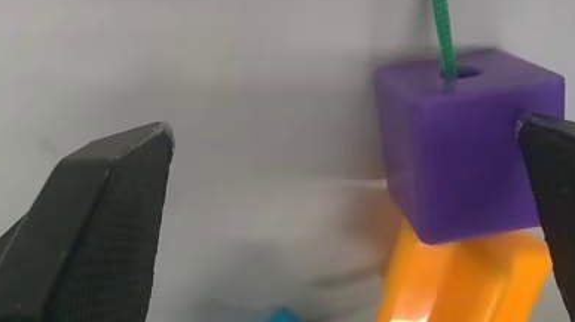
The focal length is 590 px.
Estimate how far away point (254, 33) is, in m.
0.125
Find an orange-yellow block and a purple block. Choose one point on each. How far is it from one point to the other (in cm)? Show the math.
Orange-yellow block: at (458, 303), depth ≈ 11.9 cm
Purple block: at (458, 180), depth ≈ 10.5 cm
Difference in the image plane ≈ 2.8 cm
Depth difference = 11.9 − 10.5 = 1.4 cm
Total distance = √(difference in the image plane² + depth difference²) = √(2.8² + 1.4²) = 3.1 cm
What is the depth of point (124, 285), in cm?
7.7
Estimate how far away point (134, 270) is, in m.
0.081
